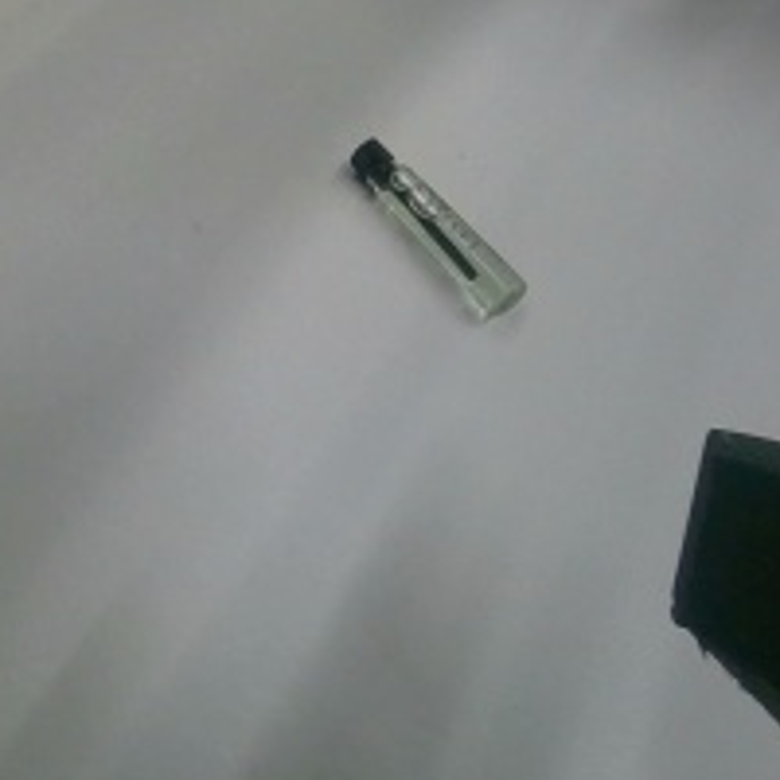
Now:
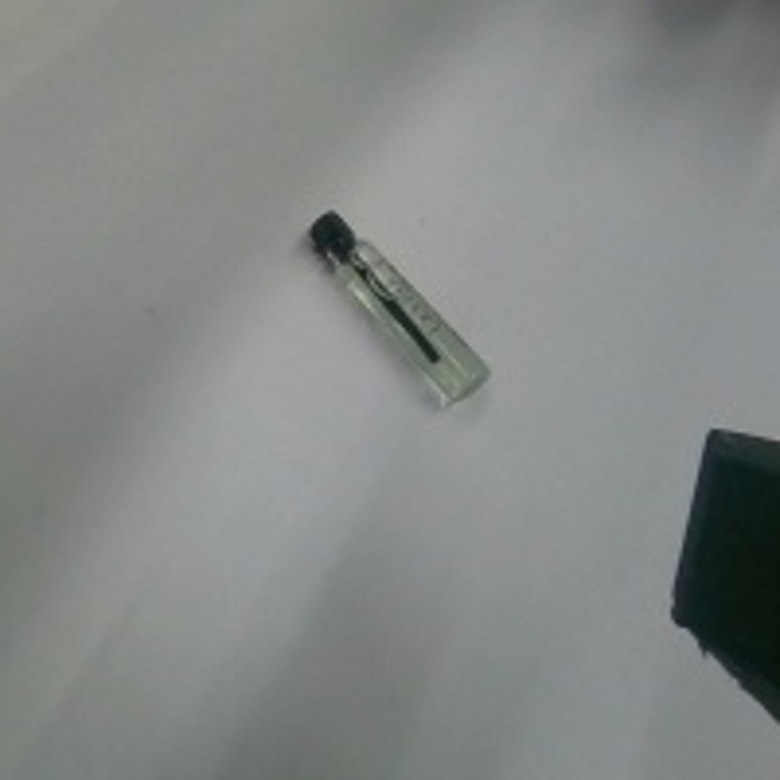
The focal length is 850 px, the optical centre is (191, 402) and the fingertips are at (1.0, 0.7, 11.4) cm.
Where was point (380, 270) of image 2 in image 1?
[420, 192]
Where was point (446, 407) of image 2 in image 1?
[484, 321]
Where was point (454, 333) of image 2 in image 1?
[491, 250]
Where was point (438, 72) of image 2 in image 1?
[475, 17]
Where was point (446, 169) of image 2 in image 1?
[483, 106]
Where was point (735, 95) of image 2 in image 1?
[765, 40]
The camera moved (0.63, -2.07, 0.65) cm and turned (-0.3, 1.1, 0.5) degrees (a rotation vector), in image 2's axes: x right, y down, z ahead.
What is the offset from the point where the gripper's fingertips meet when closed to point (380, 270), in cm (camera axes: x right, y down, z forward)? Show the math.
In image 1: (420, 192)
Lens distortion: small
With the camera's turn undone = (420, 192) rotated by (0.3, -1.1, -0.5) degrees = (401, 186)
Disparity in y = 186 - 270 = -84 px
Pixels from centre = 186 - 402 = -216 px
Depth = (focal length × move down - pixels from centre × move ahead) / disparity = (850 × (-2.07) - (-216) × 0.65) / (-84) = (-1759.5 - (-140.4)) / (-84) = -1619.1 / (-84) = 19.3 cm
Right of the camera = (x - centre x) × depth / focal length = (380 - 191) × 19.3 / 850 = 4.3 cm
Down from the camera = (y - centre y) × depth / focal length = (270 - 402) × 19.3 / 850 = -3.0 cm
From the fingertips = (right, down, depth) - fingertips = (4.3, -3.0, 19.3) - (1.0, 0.7, 11.4) = (3.3, -3.7, 7.9) cm
Between the fingers? no
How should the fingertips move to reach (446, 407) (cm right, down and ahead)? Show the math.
In image 1: (484, 321)
Lens distortion: small
With the camera's turn undone = (484, 321) rotated by (0.3, -1.1, -0.5) degrees = (465, 315)
Disparity in y = 315 - 407 = -92 px
Pixels from centre = 315 - 402 = -87 px
Depth = (focal length × move down - pixels from centre × move ahead) / disparity = (850 × (-2.07) - (-87) × 0.65) / (-92) = (-1759.5 - (-56.55)) / (-92) = -1702.95 / (-92) = 18.5 cm
Right of the camera = (x - centre x) × depth / focal length = (446 - 191) × 18.5 / 850 = 5.5 cm
Down from the camera = (y - centre y) × depth / focal length = (407 - 402) × 18.5 / 850 = 0.1 cm
From the fingertips = (right, down, depth) - fingertips = (5.5, 0.1, 18.5) - (1.0, 0.7, 11.4) = (4.5, -0.6, 7.1) cm
Between the fingers? no
